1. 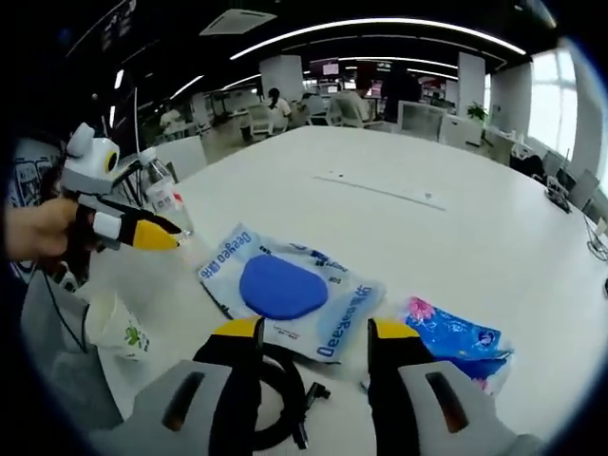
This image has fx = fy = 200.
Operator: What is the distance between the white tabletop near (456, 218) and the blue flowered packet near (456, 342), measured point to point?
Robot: About 0.242 m apart.
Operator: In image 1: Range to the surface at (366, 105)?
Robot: 2.016 m.
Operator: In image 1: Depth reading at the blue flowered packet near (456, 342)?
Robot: Roughly 0.133 m.
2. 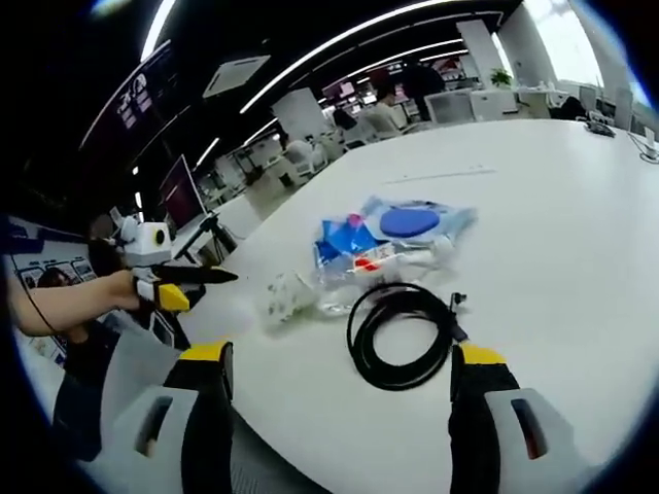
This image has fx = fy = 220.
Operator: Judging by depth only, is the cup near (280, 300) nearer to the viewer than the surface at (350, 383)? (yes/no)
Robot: No.
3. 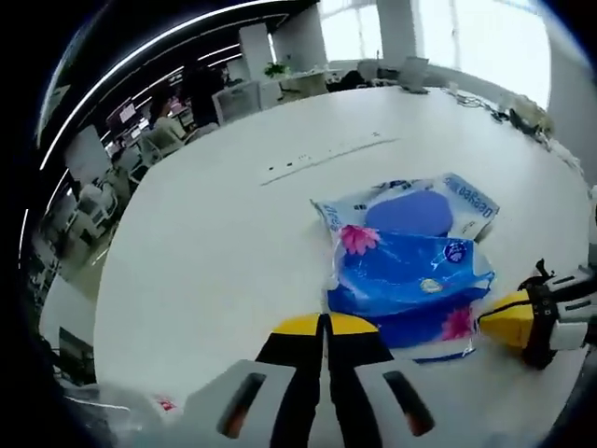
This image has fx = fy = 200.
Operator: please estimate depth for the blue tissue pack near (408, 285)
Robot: Its depth is about 0.138 m.
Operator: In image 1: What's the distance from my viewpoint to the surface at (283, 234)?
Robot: About 0.303 m from the camera.
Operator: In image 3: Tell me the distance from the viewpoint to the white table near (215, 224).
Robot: Depth: 0.261 m.
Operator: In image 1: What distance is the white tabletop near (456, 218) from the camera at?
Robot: Somewhere near 0.296 m.
